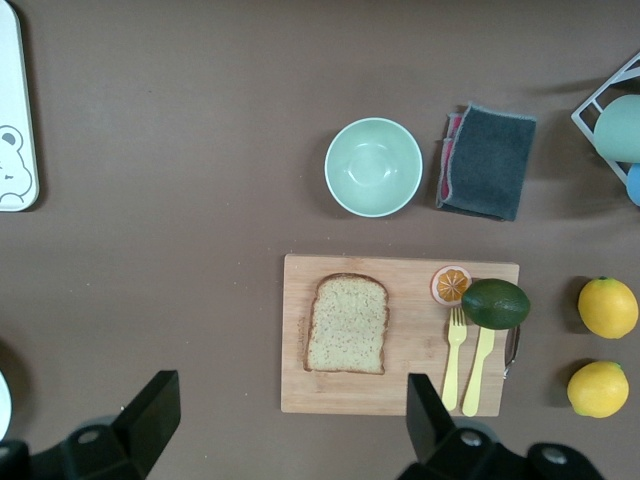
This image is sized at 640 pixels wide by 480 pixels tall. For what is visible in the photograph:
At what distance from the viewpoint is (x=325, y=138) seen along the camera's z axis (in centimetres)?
51.5

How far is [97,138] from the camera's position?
0.51 metres

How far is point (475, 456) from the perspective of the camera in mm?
97

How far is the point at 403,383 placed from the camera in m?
0.56

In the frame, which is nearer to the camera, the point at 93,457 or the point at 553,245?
the point at 93,457

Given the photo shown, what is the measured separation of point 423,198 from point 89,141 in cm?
45.5

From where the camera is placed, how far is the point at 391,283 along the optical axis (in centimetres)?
53.8

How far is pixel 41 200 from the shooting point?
522 mm

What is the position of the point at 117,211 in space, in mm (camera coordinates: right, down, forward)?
(-281, -41, 526)

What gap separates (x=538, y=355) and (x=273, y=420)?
41.1 cm

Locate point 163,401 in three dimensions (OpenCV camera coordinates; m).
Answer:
(-0.056, 0.056, 0.135)

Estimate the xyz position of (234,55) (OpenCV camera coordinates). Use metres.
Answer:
(-0.113, -0.239, 0.494)

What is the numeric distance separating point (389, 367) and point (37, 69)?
0.62 metres

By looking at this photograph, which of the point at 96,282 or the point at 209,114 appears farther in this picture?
the point at 96,282

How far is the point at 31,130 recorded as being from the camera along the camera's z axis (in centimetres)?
50.1

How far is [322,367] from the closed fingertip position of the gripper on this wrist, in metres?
0.41

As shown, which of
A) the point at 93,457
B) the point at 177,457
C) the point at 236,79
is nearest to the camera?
the point at 93,457

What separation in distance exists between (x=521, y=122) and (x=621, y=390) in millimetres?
391

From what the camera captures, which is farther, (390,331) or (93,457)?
(390,331)

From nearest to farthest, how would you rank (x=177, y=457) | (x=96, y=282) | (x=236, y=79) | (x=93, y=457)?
(x=93, y=457) < (x=236, y=79) < (x=96, y=282) < (x=177, y=457)

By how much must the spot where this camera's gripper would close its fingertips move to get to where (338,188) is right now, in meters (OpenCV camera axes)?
(0.031, -0.128, 0.332)

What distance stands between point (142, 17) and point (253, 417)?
1.880 feet

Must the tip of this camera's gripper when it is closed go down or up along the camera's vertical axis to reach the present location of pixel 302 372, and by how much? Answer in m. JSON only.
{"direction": "down", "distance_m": 0.130}

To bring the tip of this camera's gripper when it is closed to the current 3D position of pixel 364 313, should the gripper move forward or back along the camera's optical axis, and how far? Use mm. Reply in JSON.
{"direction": "forward", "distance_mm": 365}

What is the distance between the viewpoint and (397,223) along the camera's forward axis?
1.762ft

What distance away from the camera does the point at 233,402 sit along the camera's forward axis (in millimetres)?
580

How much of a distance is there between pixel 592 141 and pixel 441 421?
1.812 feet
